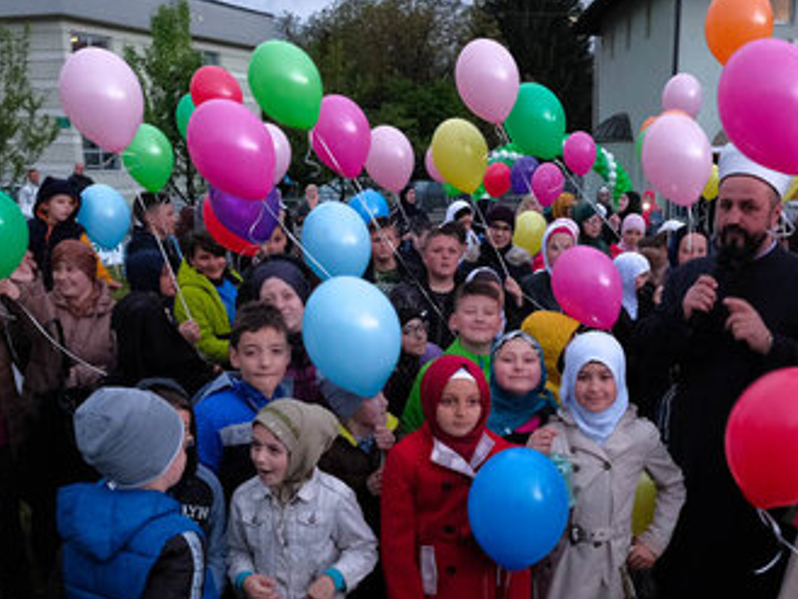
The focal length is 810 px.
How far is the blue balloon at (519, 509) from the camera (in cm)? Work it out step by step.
Edges: (519, 446), (519, 571)
Physical size ~ 36.4 cm
Size in the image = 571 - 446 = 125 px
Distance from the camera = focal length * physical size / size in the image = 810 * 36.4 / 125 = 235.9 cm
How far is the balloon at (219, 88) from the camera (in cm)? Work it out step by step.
Edges: (188, 85), (241, 85)
Physical size ~ 31.9 cm
Size in the image = 241 - 188 = 53 px
Distance from the camera = focal length * physical size / size in the image = 810 * 31.9 / 53 = 487.5 cm
